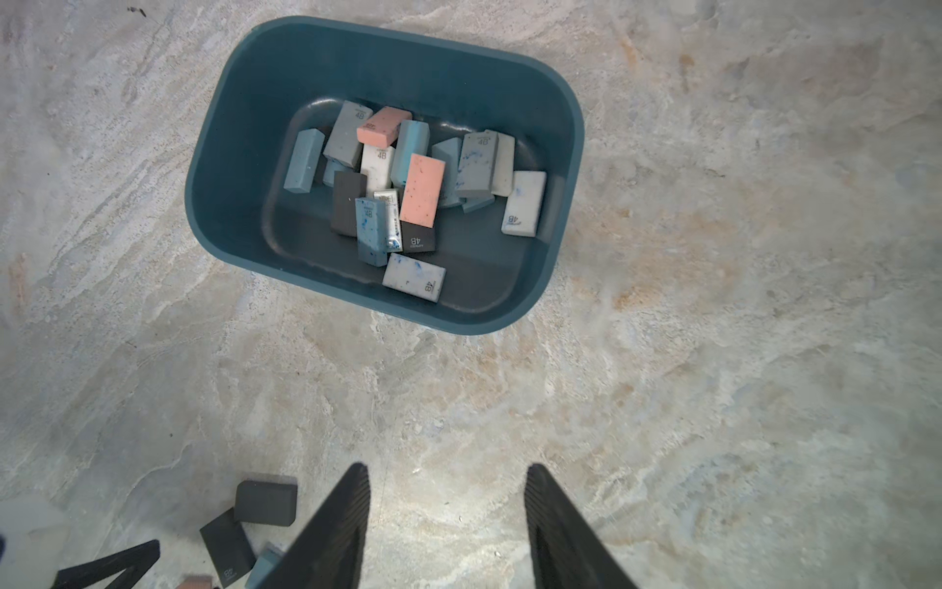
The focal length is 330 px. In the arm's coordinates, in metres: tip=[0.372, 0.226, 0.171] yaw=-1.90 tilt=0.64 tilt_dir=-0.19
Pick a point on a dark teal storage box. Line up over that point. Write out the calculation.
Dark teal storage box: at (245, 168)
Where the gripper would land: (473, 404)
Offset right in the picture ≈ -0.171 m
Offset up in the picture ≈ 0.164 m
Picture right, in the arm's axes = (cos(yaw), sin(yaw)) = (cos(-1.90), sin(-1.90)) = (-0.323, -0.946)
Picture up, in the arm's axes = (-sin(yaw), cos(yaw)) = (0.946, -0.323)
Move = offset right * picture right + offset up * picture up = -0.171 * (-0.323, -0.946) + 0.164 * (0.946, -0.323) = (0.210, 0.109) m
Goal = tip + move = (0.372, 0.226) + (0.210, 0.109) = (0.582, 0.335) m
Length of the move = sqrt(0.210^2 + 0.109^2) = 0.237 m
Lined up already (within 0.02 m)? 0.237 >= 0.02, so no
